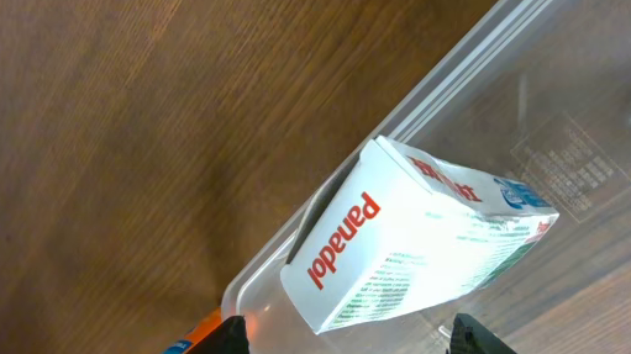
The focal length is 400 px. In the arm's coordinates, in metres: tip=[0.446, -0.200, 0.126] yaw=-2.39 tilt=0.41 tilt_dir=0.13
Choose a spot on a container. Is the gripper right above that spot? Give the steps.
Container: pixel (534, 109)
Going straight down, the gripper lands at: (365, 310)
Offset right in the picture ≈ 0.046 m
Offset up in the picture ≈ 0.053 m
Picture right, in the arm's axes = (cos(yaw), sin(yaw)) = (cos(-2.39), sin(-2.39)) = (-0.731, -0.683)
Picture up, in the arm's axes = (-sin(yaw), cos(yaw)) = (0.683, -0.731)
Move = offset right * picture right + offset up * picture up = 0.046 * (-0.731, -0.683) + 0.053 * (0.683, -0.731) = (0.003, -0.070) m
Target = tip + move = (0.446, -0.200) + (0.003, -0.070) = (0.449, -0.270) m
Distance to move = sqrt(0.003^2 + (-0.070)^2) = 0.070 m
Lined up (within 0.02 m)? 0.070 >= 0.02, so no
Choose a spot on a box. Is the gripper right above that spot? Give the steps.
Box: pixel (419, 225)
Going straight down, the gripper lands at: (365, 310)
Offset right in the picture ≈ 0.013 m
Offset up in the picture ≈ 0.026 m
Picture right, in the arm's axes = (cos(yaw), sin(yaw)) = (cos(-2.39), sin(-2.39)) = (-0.731, -0.683)
Picture up, in the arm's axes = (-sin(yaw), cos(yaw)) = (0.683, -0.731)
Move = offset right * picture right + offset up * picture up = 0.013 * (-0.731, -0.683) + 0.026 * (0.683, -0.731) = (0.008, -0.028) m
Target = tip + move = (0.446, -0.200) + (0.008, -0.028) = (0.454, -0.228) m
Distance to move = sqrt(0.008^2 + (-0.028)^2) = 0.029 m
Lined up (within 0.02 m)? 0.029 >= 0.02, so no
